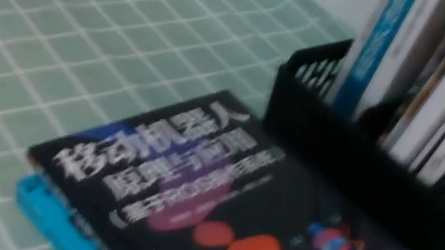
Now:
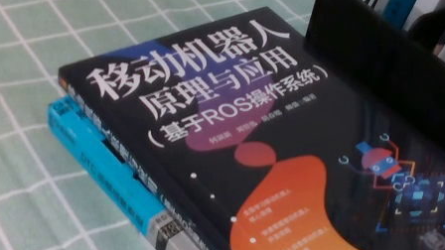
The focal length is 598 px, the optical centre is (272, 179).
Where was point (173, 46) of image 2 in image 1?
[137, 127]
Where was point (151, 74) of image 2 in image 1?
[116, 155]
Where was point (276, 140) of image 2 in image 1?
[234, 219]
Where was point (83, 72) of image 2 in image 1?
[52, 152]
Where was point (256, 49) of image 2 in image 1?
[217, 130]
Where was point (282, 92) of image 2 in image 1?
[240, 173]
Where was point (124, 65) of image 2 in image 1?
[91, 146]
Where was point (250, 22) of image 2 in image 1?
[212, 105]
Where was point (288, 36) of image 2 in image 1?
[247, 118]
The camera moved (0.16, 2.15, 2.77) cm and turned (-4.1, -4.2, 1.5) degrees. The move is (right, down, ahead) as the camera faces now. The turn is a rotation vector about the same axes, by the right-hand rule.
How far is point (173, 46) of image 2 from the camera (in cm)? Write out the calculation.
Match in image 1: (137, 127)
Lens distortion: small
With the camera's turn undone = (137, 127) rotated by (4.1, 4.2, -1.5) degrees = (180, 88)
Parallax in y = 88 - 46 = 42 px
Pixels from centre = 88 - 179 = -91 px
Depth = (focal length * move down - pixels from centre * move ahead) / parallax = (598 * 2.15 - (-91) * 2.77) / 42 = (1285.7 - (-252.07)) / 42 = 1537.77 / 42 = 36.6 cm
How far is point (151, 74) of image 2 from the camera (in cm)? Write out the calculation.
Match in image 1: (116, 155)
Lens distortion: small
With the camera's turn undone = (116, 155) rotated by (4.1, 4.2, -1.5) degrees = (160, 116)
Parallax in y = 116 - 74 = 42 px
Pixels from centre = 116 - 179 = -63 px
Depth = (focal length * move down - pixels from centre * move ahead) / parallax = (598 * 2.15 - (-63) * 2.77) / 42 = (1285.7 - (-174.51)) / 42 = 1460.21 / 42 = 34.8 cm
